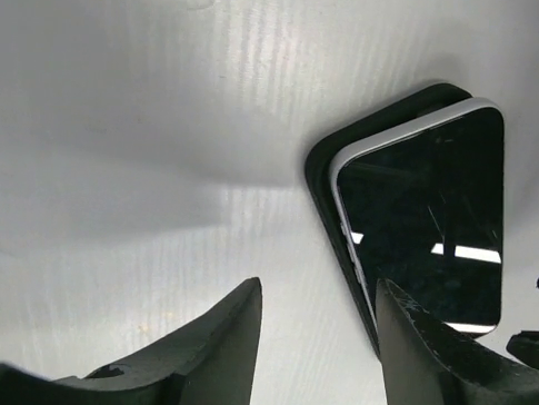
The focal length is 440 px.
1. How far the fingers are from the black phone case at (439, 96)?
8.9 cm.
